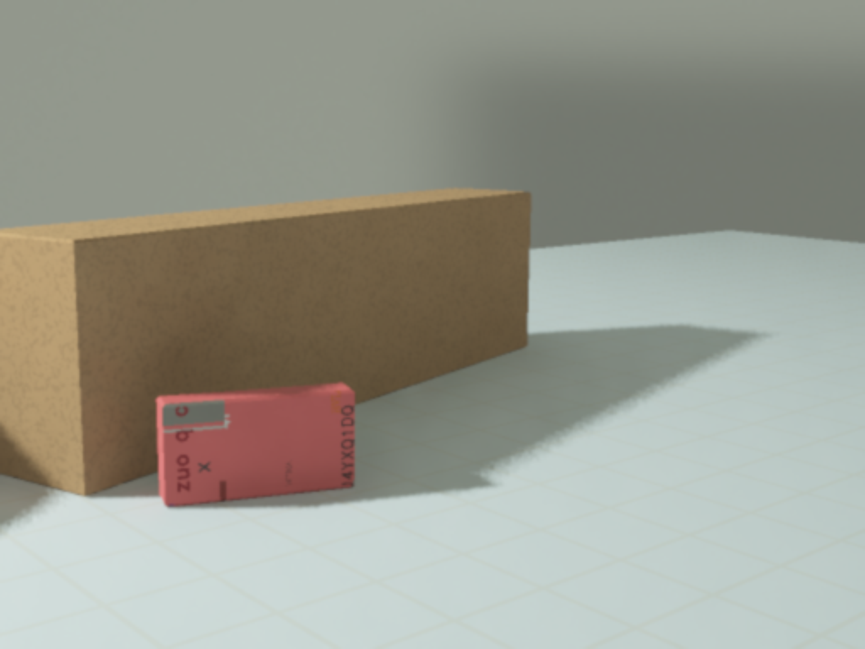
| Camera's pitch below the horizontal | 10° |
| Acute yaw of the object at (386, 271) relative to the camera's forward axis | 33° |
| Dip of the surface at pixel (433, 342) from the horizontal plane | 90° |
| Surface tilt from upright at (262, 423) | 0° |
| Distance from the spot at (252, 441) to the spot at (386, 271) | 12.4 centimeters |
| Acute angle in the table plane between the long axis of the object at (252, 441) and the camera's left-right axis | 21° |
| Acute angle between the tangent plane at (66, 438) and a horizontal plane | 90° |
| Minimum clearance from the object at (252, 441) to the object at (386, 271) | 1.6 centimeters |
